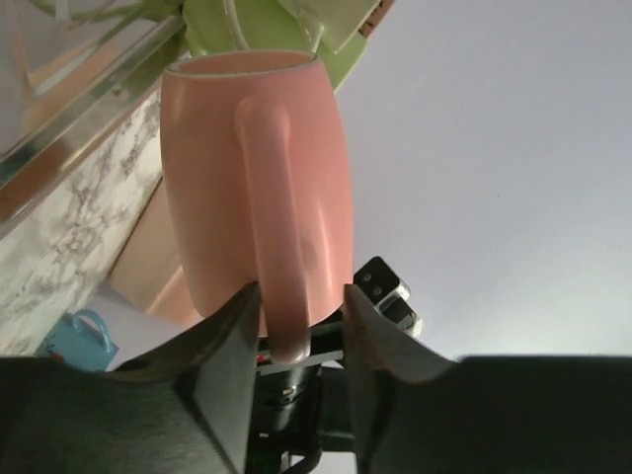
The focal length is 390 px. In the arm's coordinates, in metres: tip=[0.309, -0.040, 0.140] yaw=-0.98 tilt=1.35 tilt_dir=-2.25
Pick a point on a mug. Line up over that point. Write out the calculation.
Mug: pixel (246, 178)
Where the gripper would land: (203, 229)
Gap right in the image: about 0.026 m
Gap up in the image: about 0.001 m
Image right, in the arm's axes = (cos(yaw), sin(yaw)) = (cos(-0.98), sin(-0.98)) = (0.557, -0.830)
Image up, in the arm's axes = (-sin(yaw), cos(yaw)) = (0.830, 0.557)
Move = gap right * image right + gap up * image up = 0.026 * (0.557, -0.830) + 0.001 * (0.830, 0.557) = (0.015, -0.021) m
New position = tip + move = (0.309, -0.040) + (0.015, -0.021) = (0.324, -0.061) m
Length of the move = sqrt(0.015^2 + (-0.021)^2) = 0.026 m
Lined up before moving (within 0.02 m)? 0.026 >= 0.02, so no
